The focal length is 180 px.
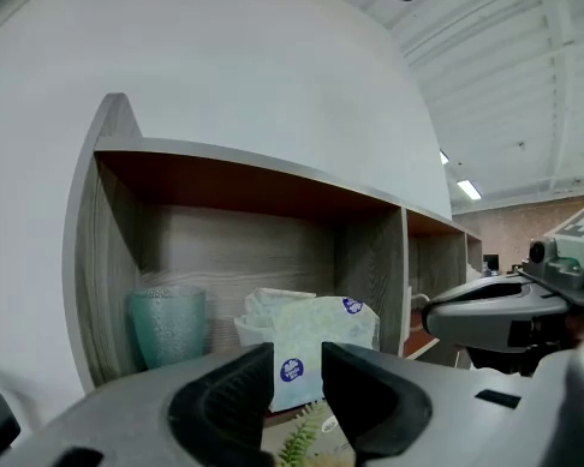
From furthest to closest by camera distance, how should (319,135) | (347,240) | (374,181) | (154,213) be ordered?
(374,181) > (319,135) > (347,240) > (154,213)

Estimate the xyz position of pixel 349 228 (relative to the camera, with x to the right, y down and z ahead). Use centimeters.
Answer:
(9.3, -0.9, 29.0)

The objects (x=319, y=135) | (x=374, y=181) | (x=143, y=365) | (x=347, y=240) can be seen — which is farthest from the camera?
(x=374, y=181)

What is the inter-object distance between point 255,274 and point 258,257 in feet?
0.081

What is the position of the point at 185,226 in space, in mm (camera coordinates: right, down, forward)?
(-139, -12, 220)

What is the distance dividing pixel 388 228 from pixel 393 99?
1.994ft

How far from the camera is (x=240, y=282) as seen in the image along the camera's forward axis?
0.240 m

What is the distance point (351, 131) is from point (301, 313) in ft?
1.317

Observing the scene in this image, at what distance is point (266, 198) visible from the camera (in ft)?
0.667

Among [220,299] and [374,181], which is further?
[374,181]

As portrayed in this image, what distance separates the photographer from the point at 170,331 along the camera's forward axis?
134mm

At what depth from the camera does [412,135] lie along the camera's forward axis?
53.7 cm

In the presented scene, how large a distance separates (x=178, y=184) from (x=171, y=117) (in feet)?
0.531

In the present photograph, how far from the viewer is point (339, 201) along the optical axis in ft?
0.666

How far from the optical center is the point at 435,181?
1.874 feet

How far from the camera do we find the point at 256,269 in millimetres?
253

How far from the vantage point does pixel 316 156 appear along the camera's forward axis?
32.2 centimetres

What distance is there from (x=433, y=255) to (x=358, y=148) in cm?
33.2

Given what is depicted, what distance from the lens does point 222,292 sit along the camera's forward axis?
8.98 inches

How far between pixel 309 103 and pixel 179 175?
0.321 meters

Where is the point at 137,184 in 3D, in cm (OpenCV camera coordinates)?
(-14.4, -5.0, 14.2)

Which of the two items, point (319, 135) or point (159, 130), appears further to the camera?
point (319, 135)

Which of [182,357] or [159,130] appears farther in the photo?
[159,130]
